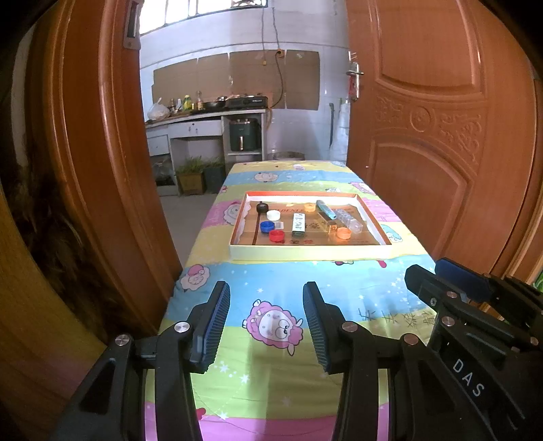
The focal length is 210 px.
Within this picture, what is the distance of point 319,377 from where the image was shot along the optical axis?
0.199 meters

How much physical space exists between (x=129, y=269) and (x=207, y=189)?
178.5 centimetres

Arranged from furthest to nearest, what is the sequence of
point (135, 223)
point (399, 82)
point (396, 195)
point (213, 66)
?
point (213, 66)
point (396, 195)
point (399, 82)
point (135, 223)

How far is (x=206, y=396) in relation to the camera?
177mm

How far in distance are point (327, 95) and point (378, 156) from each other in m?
1.448

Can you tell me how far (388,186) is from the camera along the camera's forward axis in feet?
2.491

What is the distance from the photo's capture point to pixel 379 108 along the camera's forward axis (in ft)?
2.172

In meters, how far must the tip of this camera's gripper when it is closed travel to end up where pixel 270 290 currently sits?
0.194

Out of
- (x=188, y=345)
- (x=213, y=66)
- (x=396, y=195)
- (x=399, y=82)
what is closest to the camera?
(x=188, y=345)

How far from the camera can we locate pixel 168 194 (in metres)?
1.932

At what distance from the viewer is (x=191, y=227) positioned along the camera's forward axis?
1468 mm

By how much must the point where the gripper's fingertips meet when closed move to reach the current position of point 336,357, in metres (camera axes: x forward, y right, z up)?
(-0.065, 0.026, -0.013)

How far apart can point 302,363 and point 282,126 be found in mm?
2138

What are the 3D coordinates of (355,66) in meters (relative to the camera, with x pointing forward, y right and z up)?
(0.675, 0.400, 0.766)

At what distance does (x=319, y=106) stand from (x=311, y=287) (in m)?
2.202

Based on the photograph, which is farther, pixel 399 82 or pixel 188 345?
pixel 399 82

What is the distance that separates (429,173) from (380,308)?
0.559m

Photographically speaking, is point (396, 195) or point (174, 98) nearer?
point (396, 195)

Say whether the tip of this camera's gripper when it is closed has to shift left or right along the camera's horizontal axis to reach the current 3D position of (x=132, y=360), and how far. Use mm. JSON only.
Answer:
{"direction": "left", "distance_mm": 52}

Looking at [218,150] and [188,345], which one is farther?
[218,150]

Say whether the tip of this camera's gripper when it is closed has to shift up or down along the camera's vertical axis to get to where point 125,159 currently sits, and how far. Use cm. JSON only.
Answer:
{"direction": "up", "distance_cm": 11.9}

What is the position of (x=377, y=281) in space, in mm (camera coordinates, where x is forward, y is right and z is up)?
(318, 188, -83)

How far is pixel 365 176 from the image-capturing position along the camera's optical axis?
0.883 metres

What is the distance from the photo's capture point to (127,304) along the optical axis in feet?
0.719

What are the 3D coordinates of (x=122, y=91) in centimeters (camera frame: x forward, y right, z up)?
(15.6, -17.0, 16.4)

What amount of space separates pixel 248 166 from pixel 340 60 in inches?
70.48

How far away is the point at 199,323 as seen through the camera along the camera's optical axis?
0.081 metres
